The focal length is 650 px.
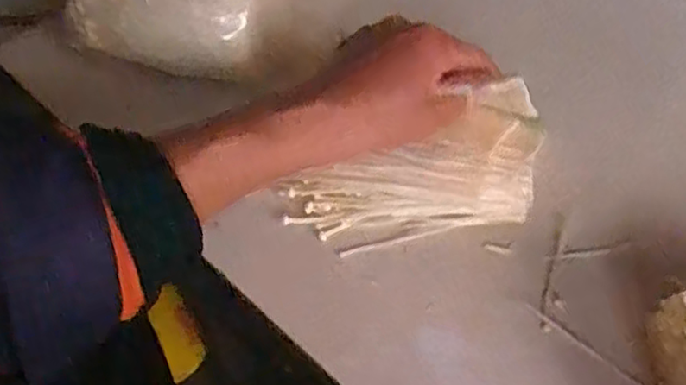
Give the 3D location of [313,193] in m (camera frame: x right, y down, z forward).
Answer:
(-0.019, 0.001, 0.413)

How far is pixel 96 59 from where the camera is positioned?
47.1 centimetres

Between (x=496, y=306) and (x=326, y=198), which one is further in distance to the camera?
(x=326, y=198)

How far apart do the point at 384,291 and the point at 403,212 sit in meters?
0.051

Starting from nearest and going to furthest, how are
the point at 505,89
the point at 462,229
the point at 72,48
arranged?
the point at 505,89 < the point at 462,229 < the point at 72,48

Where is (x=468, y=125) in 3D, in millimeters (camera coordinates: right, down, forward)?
(74, -39, 382)

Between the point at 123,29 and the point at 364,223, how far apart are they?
216 millimetres

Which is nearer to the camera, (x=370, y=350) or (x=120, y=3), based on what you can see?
(x=370, y=350)

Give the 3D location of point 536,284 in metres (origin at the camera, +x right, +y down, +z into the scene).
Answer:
(0.112, 0.053, 0.376)

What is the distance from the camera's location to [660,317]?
0.333 m

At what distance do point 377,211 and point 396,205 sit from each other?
1.2 cm

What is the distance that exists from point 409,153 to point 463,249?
0.217ft

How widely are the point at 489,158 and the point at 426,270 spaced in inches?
3.06

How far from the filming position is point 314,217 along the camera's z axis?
0.409m

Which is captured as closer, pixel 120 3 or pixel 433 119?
pixel 433 119

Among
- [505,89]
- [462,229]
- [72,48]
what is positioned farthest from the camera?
[72,48]

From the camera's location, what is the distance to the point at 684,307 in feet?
1.034

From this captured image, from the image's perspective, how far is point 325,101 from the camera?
0.343 meters

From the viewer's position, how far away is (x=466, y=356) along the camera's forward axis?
1.200 feet

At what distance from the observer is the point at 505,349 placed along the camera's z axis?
363 mm

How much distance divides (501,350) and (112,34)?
0.330 m

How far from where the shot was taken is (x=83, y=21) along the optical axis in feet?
1.433

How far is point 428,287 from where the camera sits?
0.388 meters
